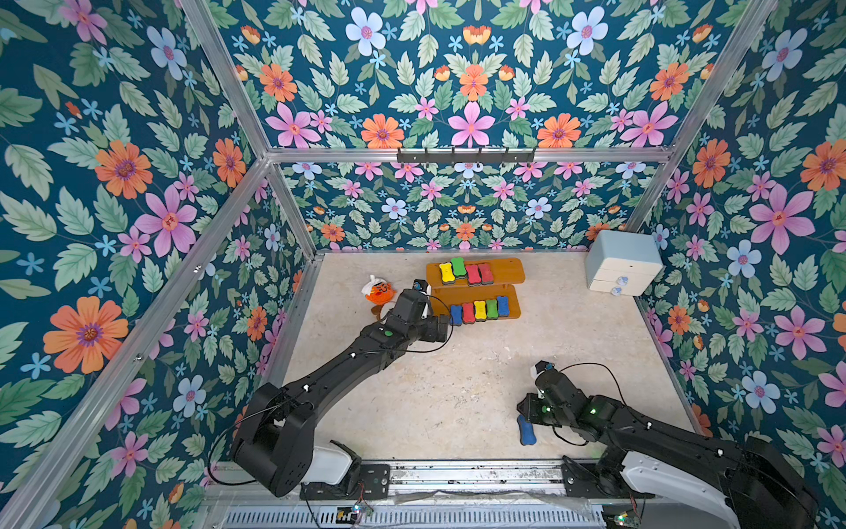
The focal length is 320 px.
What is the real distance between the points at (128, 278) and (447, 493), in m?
0.767
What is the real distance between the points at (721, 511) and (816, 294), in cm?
44.3
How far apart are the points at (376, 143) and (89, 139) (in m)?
0.587
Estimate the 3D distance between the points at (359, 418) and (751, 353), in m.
0.958
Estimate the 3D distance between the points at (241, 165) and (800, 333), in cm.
134.9
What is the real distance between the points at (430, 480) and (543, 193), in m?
0.905
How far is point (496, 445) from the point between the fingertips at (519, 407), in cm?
10.9
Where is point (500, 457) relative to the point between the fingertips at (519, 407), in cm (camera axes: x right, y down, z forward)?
-5.9, 9.8, -5.9
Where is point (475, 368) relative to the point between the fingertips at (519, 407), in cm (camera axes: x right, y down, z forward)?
-10.9, -8.0, 8.9
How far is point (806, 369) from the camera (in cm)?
62.4
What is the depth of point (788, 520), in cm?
41.1
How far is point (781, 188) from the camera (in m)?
0.662
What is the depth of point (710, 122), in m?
0.847
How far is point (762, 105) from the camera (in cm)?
70.5
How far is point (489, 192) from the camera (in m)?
1.083
